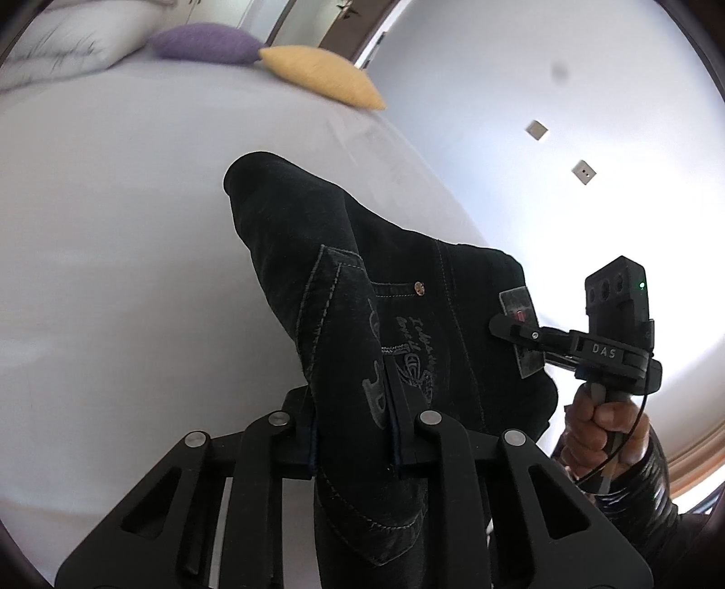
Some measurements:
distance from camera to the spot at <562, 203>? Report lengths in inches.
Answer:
42.4 in
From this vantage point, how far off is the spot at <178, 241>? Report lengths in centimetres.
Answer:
25.2 cm
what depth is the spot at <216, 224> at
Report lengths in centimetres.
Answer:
29.1 cm
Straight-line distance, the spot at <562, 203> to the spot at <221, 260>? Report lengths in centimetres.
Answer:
150.4 cm
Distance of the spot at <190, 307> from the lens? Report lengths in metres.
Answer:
0.224 m
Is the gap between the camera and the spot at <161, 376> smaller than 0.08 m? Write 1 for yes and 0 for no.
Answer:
0
